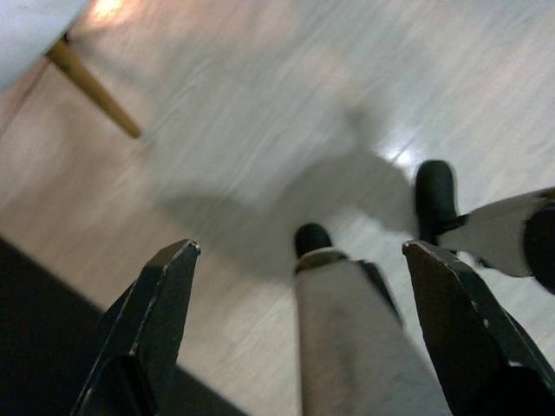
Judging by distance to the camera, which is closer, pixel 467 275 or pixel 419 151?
pixel 467 275

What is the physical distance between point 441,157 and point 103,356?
0.625 m

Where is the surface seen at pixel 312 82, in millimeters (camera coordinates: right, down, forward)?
(56, -201, 582)

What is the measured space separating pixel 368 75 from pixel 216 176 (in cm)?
30.2

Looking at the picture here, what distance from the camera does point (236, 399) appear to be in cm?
66.5

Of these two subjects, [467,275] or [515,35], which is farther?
[515,35]

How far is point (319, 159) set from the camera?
59.9cm

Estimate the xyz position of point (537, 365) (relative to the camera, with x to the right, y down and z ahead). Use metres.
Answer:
(0.047, 0.029, 0.064)

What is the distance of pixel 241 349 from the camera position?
654 millimetres

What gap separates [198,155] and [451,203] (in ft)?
1.399

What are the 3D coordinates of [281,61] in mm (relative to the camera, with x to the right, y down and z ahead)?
(5, -235, 578)

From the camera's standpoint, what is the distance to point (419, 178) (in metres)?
0.602

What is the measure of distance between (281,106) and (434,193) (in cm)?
28.9

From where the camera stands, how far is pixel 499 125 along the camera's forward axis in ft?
1.907

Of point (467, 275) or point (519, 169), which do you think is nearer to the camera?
point (467, 275)

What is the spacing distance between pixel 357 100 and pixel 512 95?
0.823 ft

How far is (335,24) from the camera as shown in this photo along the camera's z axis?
0.567 metres

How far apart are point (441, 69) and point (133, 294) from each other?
2.048 ft

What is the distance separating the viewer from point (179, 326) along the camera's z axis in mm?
92

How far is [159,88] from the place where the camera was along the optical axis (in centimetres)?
59.8

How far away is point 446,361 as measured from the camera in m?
0.085
